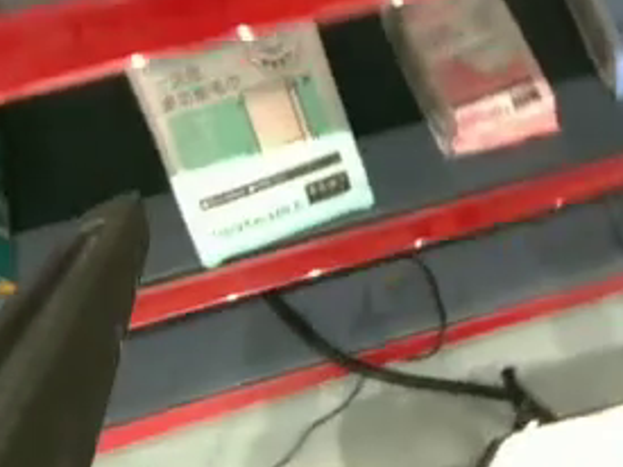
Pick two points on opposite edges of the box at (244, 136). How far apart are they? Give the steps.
Physical span ≈ 17.4 cm
Edge pixels: (167, 166), (339, 101)
Span in pixels = √((339 − 167)² + (166 − 101)²) = 184 px
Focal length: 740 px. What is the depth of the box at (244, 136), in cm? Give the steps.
Distance from the camera = focal length × physical span ÷ span in pixels = 740 × 17.4 ÷ 184 = 70.0 cm
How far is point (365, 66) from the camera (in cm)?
80.2
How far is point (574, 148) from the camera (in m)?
0.785
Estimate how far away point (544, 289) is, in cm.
116.4
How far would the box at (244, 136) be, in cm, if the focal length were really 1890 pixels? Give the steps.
Distance from the camera = focal length × physical span ÷ span in pixels = 1890 × 17.4 ÷ 184 = 178.7 cm
